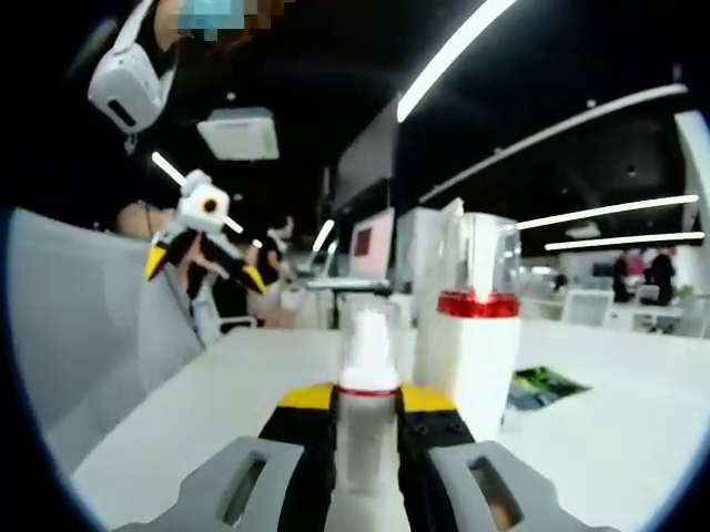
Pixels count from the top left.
1. The surface at 418,92 — depth in cm?
The camera is 158.1cm from the surface at 418,92.
2. The red-collared bottle at 475,360 — depth in cm?
The camera is 9.5cm from the red-collared bottle at 475,360.
3. The surface at 459,280 — depth in cm?
The camera is 11.8cm from the surface at 459,280.
4. The surface at 550,173 — depth in cm?
The camera is 261.6cm from the surface at 550,173.
5. The surface at 259,323 — depth in cm?
The camera is 157.5cm from the surface at 259,323.
6. The surface at 255,331 — depth in cm?
The camera is 50.7cm from the surface at 255,331.
7. Does the surface at 484,119 lie beyond 400cm of the camera?
no
